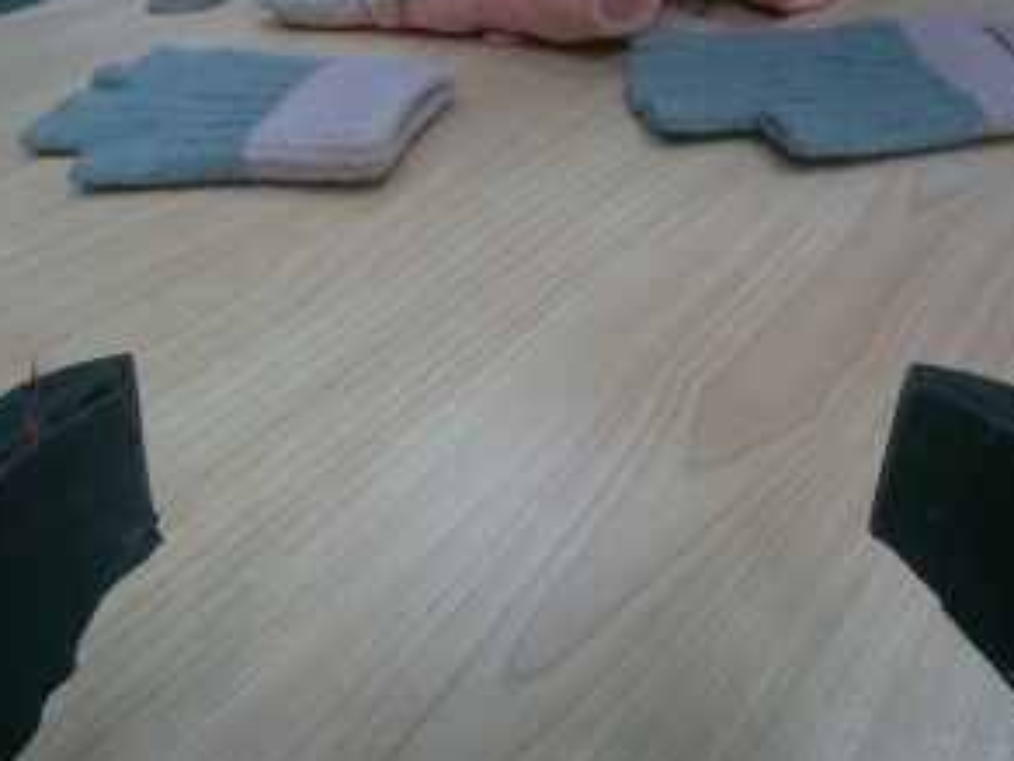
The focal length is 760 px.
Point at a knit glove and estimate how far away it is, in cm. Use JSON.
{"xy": [189, 116], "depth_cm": 28.5}
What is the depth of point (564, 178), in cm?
24.9
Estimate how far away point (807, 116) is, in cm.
24.8
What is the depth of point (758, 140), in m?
0.259
